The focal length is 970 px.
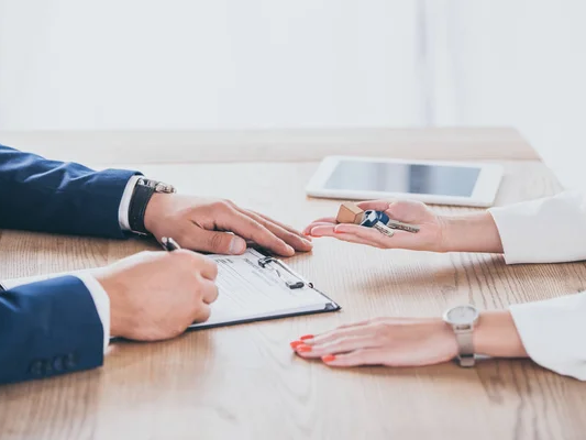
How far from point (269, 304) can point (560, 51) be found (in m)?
2.39

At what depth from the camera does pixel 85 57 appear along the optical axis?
3520 mm

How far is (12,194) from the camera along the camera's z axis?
1.76 m

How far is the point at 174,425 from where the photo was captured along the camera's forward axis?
107 cm

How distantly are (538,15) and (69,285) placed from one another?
8.74ft

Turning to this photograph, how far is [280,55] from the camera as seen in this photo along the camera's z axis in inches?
140

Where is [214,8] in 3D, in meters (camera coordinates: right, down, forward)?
(-0.28, -0.76, 3.49)

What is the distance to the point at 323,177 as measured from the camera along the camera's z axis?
195 centimetres

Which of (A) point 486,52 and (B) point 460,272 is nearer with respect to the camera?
(B) point 460,272

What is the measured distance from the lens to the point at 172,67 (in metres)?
3.54

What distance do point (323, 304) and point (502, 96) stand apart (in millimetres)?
2454

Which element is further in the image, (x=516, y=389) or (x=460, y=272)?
(x=460, y=272)

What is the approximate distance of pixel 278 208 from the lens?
5.95 feet

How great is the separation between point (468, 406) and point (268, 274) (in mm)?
468

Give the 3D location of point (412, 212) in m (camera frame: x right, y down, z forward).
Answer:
(0.20, -0.01, 1.61)

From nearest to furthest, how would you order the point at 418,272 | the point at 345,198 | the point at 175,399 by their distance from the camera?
the point at 175,399 < the point at 418,272 < the point at 345,198

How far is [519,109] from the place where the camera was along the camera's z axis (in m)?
3.61

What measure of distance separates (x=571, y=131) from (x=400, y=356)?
2434mm

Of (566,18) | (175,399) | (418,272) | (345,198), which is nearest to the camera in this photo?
(175,399)

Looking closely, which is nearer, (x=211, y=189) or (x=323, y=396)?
(x=323, y=396)

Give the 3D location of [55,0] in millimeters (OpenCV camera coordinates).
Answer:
(-848, -784, 3470)

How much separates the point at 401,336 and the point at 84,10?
259 centimetres

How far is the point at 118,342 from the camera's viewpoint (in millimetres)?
1272
